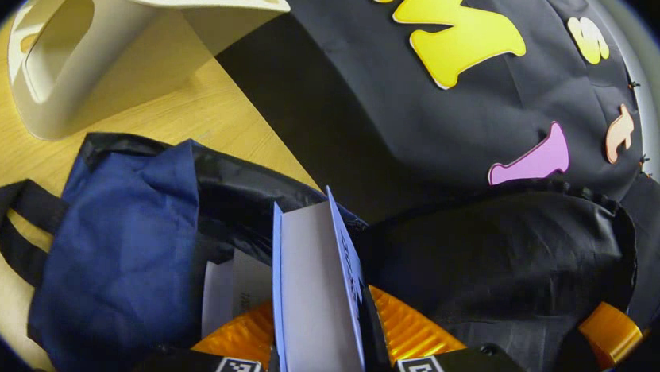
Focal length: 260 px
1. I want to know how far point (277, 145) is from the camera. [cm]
48.4 cm, roughly.
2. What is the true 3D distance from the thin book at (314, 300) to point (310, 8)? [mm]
roughly 506 mm
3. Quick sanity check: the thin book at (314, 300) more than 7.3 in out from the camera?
no
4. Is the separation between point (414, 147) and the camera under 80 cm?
yes
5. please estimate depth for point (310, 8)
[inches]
14.0 in, roughly.
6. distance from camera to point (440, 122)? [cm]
Around 44.2 cm.
